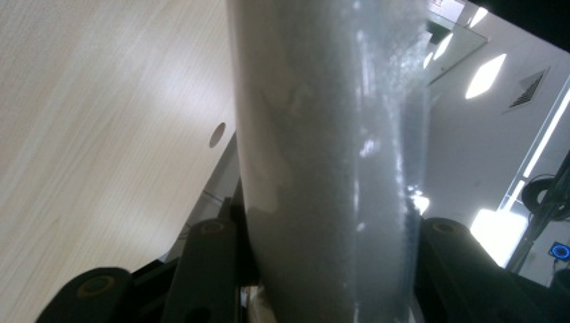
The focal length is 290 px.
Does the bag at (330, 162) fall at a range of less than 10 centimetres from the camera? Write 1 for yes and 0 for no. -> 1
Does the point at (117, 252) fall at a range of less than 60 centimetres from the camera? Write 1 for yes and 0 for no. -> 1
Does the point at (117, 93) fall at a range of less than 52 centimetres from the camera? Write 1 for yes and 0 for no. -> 1
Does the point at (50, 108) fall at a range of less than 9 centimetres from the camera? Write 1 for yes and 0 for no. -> 0
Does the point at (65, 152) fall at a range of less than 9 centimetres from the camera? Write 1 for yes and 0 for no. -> 0
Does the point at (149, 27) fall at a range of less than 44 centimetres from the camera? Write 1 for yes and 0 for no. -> 1
